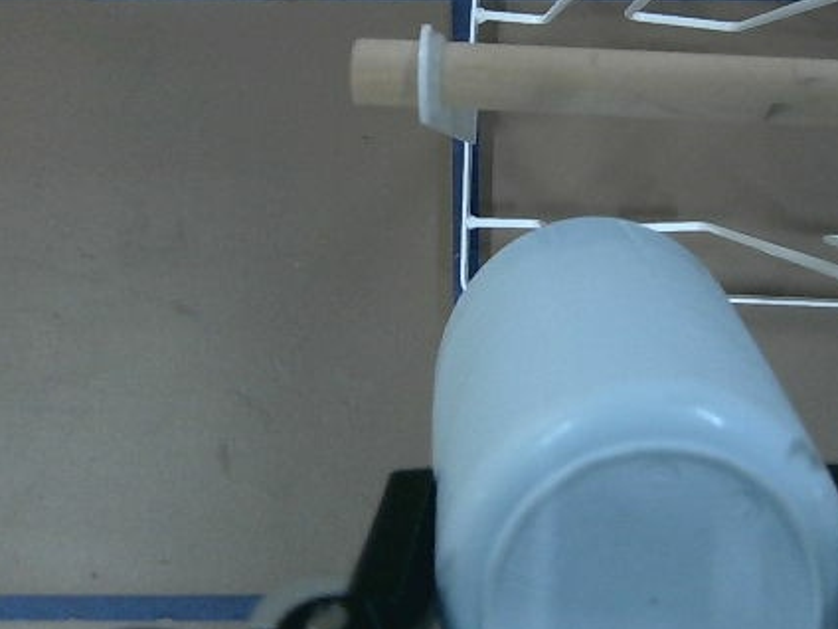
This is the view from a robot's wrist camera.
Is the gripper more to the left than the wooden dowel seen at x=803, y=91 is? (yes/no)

yes

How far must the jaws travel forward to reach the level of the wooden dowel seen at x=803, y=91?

Still 30 mm.

